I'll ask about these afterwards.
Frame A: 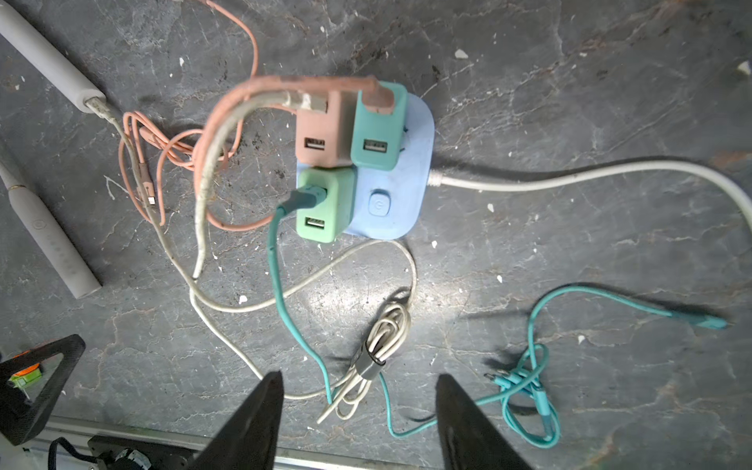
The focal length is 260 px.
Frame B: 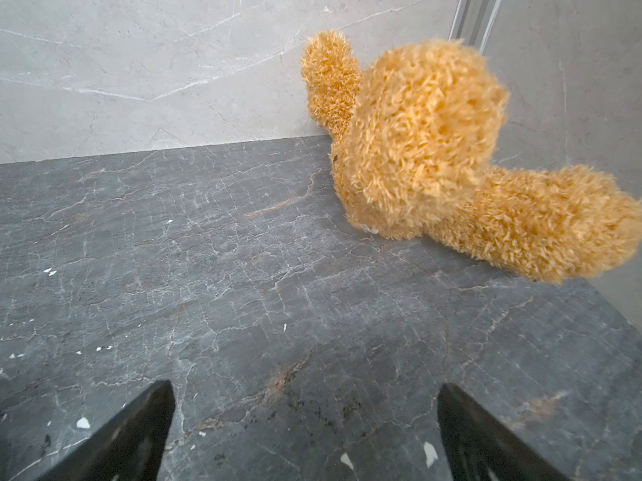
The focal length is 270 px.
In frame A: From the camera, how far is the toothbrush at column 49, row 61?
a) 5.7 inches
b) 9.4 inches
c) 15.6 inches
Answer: b
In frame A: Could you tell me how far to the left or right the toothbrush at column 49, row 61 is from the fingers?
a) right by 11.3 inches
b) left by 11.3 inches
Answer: b
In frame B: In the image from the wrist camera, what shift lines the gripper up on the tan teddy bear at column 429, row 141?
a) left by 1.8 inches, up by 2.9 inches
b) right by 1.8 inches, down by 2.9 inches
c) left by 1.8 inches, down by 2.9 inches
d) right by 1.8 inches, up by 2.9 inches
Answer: d
